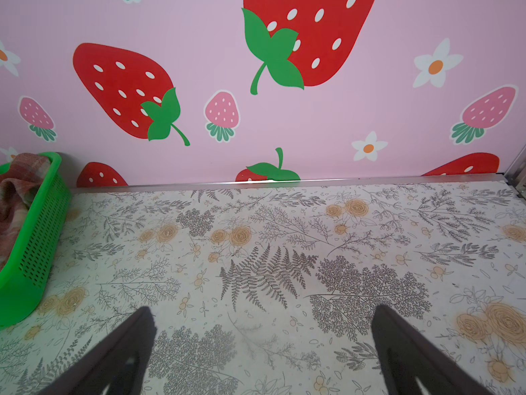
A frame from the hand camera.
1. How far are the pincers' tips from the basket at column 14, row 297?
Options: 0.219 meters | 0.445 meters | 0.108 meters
0.445 meters
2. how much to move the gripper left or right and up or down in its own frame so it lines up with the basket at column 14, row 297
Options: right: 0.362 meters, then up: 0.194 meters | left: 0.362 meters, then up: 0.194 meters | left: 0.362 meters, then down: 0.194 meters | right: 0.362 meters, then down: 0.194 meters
left: 0.362 meters, then down: 0.194 meters
